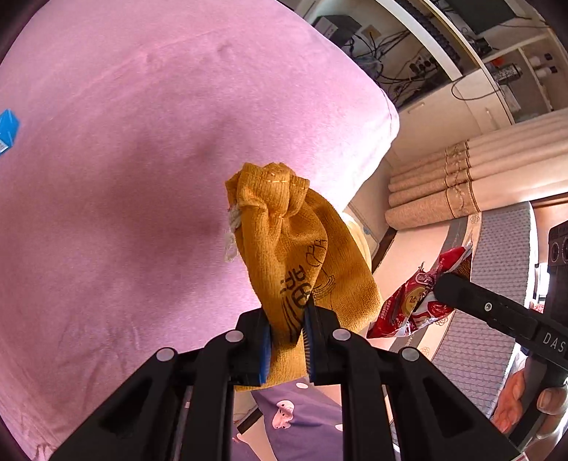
Which one is farther, camera-wise: pixel (227,341) or pixel (129,369)?
[A] pixel (129,369) [B] pixel (227,341)
[A]
farther from camera: pixel (268,246) or pixel (183,398)?
[A] pixel (183,398) [B] pixel (268,246)
[B]
Depth estimate for pixel (116,173), please.
[A] 164 millimeters [B] 103 millimeters
[A]
i need the depth for pixel (343,288)
[A] 170 millimeters [B] 78 millimeters [C] 115 millimeters
[C]
Measure pixel (343,288) to pixel (183,398), straight line.
[A] 94 millimeters [B] 24 millimeters [C] 60 millimeters [D] 38 millimeters
[A]
Depth to pixel (314,320), please.
[A] 183 millimeters [B] 84 millimeters
[B]
Estimate how far pixel (129,369) lies from pixel (268,246) in the physical scene.
[A] 94 millimeters [B] 195 millimeters [C] 405 millimeters
[B]
Estimate the real-world distance between pixel (227,341) and pixel (116,173).
[A] 191 millimeters [B] 136 millimeters [C] 97 millimeters
[A]
